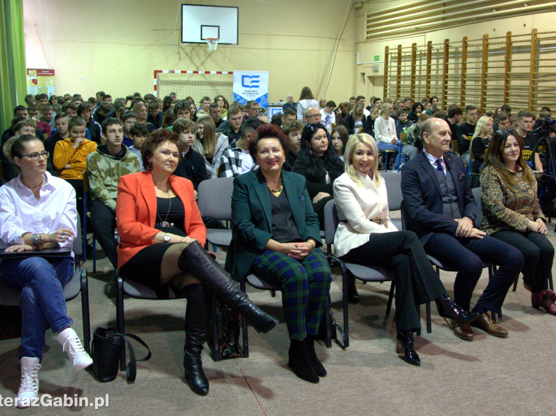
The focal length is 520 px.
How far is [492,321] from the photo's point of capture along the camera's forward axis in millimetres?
2960

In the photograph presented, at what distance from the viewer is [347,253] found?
2842mm

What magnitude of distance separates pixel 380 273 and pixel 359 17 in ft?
46.5

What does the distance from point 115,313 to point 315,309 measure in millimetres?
1311

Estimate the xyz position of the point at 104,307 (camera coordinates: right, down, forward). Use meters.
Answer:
(-1.05, 0.60, 3.19)

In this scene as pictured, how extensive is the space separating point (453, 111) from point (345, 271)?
5447 mm

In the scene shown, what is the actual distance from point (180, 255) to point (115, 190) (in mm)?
1619

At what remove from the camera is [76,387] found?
229 centimetres

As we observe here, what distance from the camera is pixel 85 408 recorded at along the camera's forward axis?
215cm

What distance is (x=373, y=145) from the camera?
2.99m

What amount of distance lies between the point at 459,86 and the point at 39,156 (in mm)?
10020

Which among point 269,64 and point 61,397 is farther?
point 269,64

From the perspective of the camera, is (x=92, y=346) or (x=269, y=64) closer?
(x=92, y=346)

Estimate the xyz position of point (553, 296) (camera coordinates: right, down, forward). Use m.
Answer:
(1.68, 0.54, 3.18)

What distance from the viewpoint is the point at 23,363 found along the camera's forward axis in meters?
2.19

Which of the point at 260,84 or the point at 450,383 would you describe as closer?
the point at 450,383

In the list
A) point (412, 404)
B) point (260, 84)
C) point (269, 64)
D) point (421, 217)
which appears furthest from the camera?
point (269, 64)

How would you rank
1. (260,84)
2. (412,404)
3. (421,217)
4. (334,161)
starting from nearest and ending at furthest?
(412,404), (421,217), (334,161), (260,84)

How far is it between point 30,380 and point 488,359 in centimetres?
212

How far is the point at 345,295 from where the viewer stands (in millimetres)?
2653

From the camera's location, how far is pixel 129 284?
8.15 feet

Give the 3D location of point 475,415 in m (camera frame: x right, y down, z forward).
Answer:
(0.80, 0.84, 2.11)

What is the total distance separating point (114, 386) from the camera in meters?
2.32
